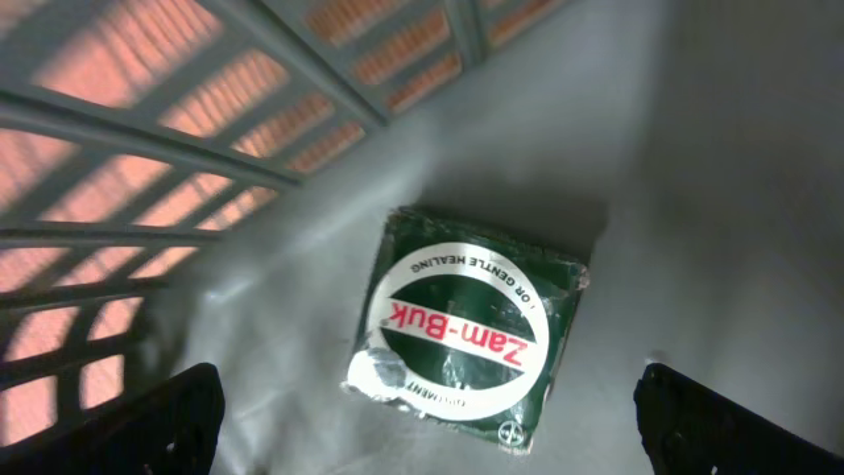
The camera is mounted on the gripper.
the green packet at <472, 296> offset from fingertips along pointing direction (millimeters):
42
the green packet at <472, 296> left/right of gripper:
right
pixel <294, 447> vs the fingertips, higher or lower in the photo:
lower
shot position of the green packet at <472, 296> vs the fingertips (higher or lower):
higher
